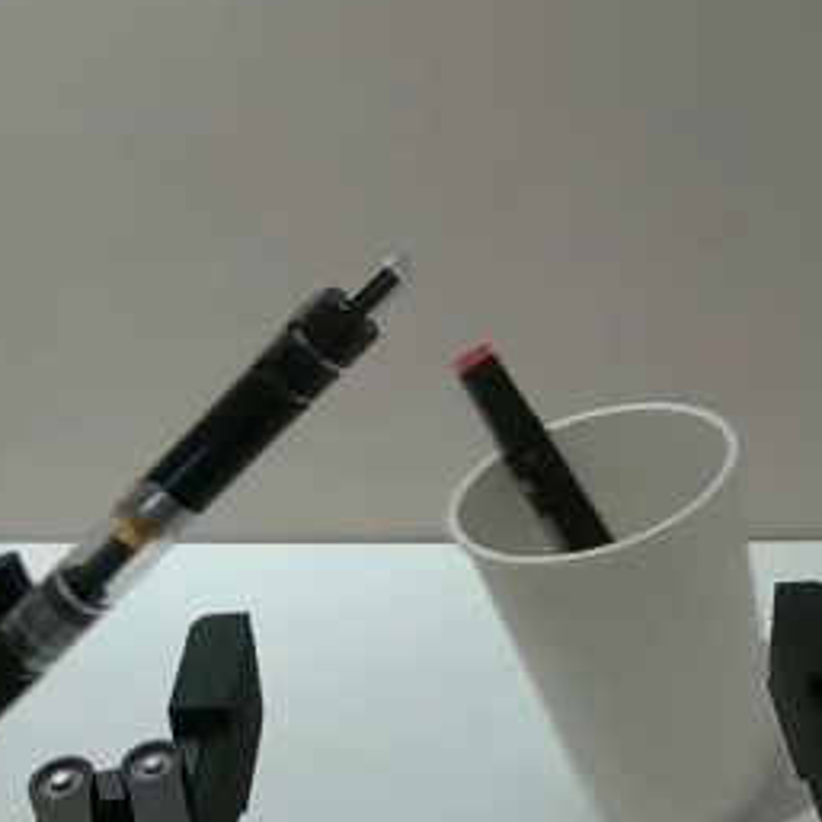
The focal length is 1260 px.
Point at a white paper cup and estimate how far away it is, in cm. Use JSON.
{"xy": [638, 638], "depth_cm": 35.1}
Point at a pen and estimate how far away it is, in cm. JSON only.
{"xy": [334, 327], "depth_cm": 20.2}
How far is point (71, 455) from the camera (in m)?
0.706
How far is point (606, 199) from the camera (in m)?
0.495
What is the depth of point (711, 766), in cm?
37.3
